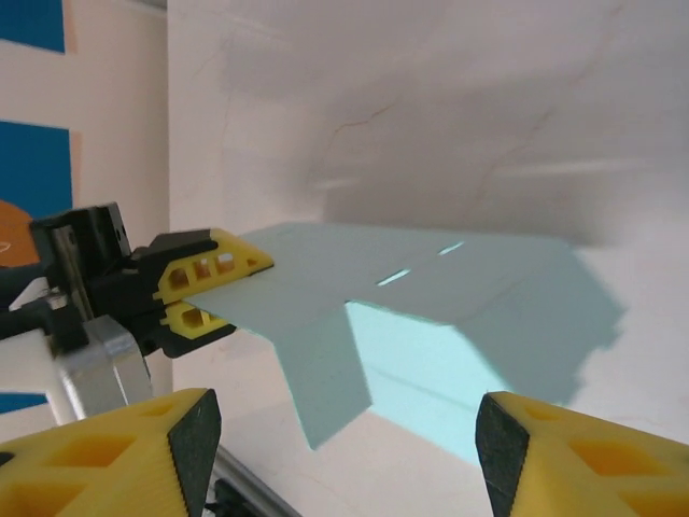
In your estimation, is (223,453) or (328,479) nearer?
(328,479)

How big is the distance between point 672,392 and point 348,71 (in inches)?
12.91

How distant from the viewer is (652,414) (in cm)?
22.2

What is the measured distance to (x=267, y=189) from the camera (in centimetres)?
47.5

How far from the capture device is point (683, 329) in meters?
0.211

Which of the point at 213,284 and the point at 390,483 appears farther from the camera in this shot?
the point at 390,483

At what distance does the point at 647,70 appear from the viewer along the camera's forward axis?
21.6cm

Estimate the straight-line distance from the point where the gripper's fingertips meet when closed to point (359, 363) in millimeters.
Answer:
86

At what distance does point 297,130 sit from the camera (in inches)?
16.94

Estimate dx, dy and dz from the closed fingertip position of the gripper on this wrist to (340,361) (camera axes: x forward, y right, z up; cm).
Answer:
(7.8, -0.2, -0.8)

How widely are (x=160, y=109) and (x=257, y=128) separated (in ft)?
1.105

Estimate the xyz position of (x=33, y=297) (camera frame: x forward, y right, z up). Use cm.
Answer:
(19.0, -14.0, -1.8)

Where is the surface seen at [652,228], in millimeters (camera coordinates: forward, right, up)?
(218, 161, 15)

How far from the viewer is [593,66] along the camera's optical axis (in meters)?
0.234

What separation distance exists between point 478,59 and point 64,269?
275 millimetres

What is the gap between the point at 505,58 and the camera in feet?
0.886

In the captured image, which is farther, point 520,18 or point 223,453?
point 223,453

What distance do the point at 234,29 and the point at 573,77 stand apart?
1.374 ft

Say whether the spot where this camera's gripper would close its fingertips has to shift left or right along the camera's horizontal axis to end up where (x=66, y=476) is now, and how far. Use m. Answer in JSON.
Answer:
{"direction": "left", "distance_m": 0.040}

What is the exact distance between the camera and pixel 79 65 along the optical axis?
636 millimetres

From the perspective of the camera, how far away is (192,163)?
61.8 centimetres

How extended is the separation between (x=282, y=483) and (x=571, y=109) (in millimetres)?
471

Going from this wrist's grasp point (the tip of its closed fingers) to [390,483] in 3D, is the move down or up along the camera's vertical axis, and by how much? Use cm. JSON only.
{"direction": "down", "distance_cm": 16.0}

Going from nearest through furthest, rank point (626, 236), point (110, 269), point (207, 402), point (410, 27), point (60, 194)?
1. point (207, 402)
2. point (110, 269)
3. point (626, 236)
4. point (410, 27)
5. point (60, 194)

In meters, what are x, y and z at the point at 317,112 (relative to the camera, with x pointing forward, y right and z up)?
(0.408, -0.024, 0.141)

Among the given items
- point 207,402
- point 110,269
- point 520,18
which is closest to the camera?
point 207,402

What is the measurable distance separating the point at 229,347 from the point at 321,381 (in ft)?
1.402
